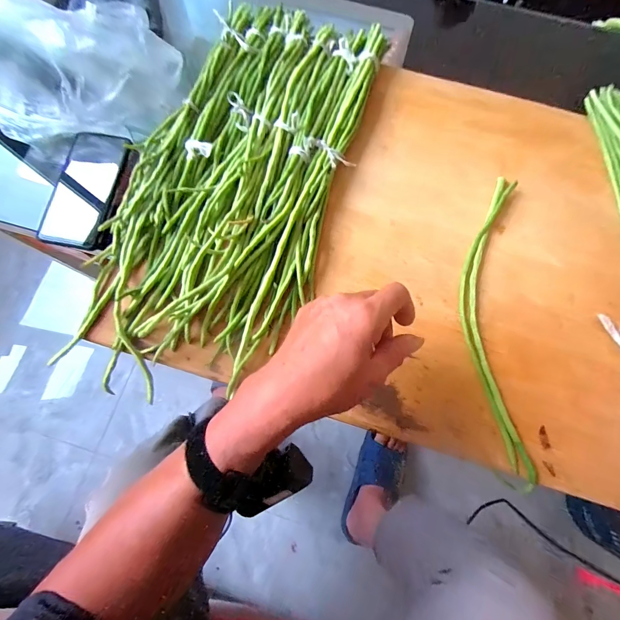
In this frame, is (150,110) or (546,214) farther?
(150,110)

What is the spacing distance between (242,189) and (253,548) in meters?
0.738

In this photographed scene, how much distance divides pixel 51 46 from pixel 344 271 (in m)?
0.448

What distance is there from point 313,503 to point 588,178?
0.781 m

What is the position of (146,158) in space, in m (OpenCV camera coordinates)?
(-0.206, -0.191, 0.406)

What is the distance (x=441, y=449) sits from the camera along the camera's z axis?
37.0 cm

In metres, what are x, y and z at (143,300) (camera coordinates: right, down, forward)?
(-0.198, -0.012, 0.390)

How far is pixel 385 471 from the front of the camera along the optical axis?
0.743m

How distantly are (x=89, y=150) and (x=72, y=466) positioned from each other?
0.689 meters

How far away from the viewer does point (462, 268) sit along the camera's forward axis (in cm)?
40.8

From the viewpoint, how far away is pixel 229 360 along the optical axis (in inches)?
15.15

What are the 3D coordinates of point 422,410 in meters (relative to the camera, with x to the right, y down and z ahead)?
(0.128, 0.113, 0.378)

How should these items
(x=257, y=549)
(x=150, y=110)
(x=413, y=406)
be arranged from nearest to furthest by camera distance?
(x=413, y=406) → (x=150, y=110) → (x=257, y=549)

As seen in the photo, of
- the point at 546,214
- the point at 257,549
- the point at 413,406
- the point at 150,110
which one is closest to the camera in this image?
the point at 413,406

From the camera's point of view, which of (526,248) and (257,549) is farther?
(257,549)

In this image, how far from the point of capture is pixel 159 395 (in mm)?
837

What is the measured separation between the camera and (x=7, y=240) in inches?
28.47

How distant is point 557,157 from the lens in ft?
1.406

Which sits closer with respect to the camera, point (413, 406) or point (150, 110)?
point (413, 406)

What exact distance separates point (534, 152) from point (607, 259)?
0.166m

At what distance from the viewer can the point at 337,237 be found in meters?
0.415

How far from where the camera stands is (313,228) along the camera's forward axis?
0.402 meters

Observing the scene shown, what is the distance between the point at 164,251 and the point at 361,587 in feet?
2.568
